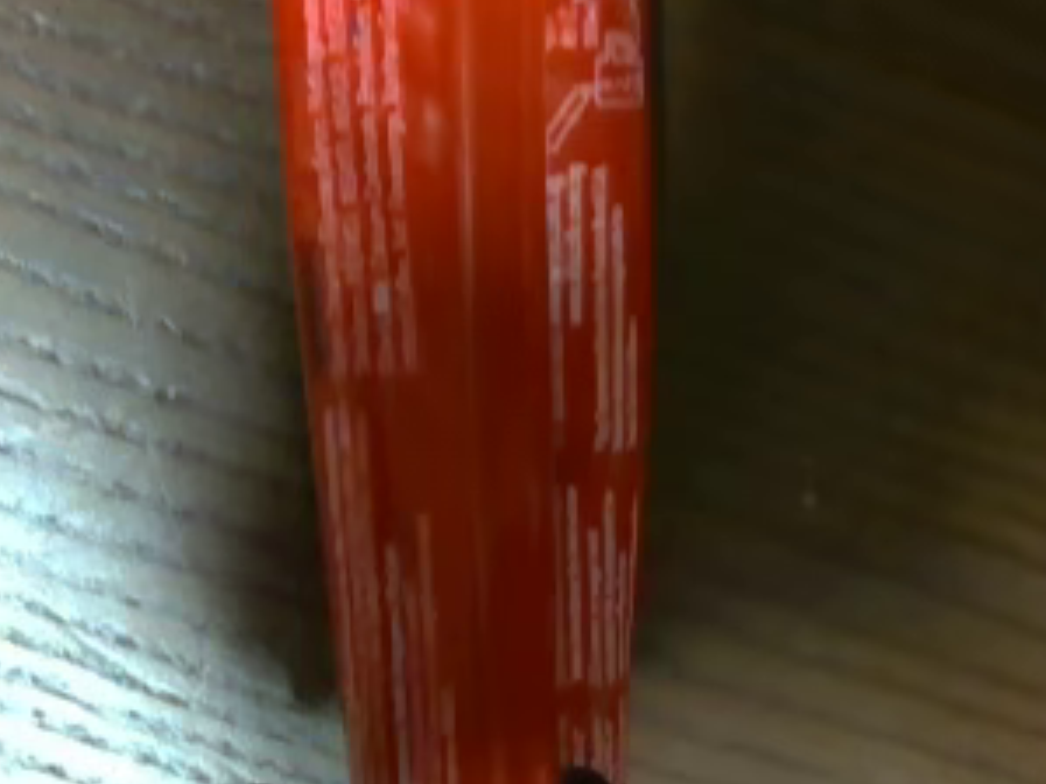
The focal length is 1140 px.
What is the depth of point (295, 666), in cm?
11.0
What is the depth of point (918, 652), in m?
0.113
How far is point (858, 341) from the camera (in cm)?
10.5
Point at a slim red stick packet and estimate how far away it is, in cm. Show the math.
Position in the image: (470, 330)
Edge pixels: (315, 469), (640, 458)
Size in pixels = sqrt((640 - 315)^2 + (469 - 458)^2) = 325 px
Real size ≈ 2.7 cm
Depth = focal length * real size / size in pixels = 1140 * 2.7 / 325 = 9.5 cm
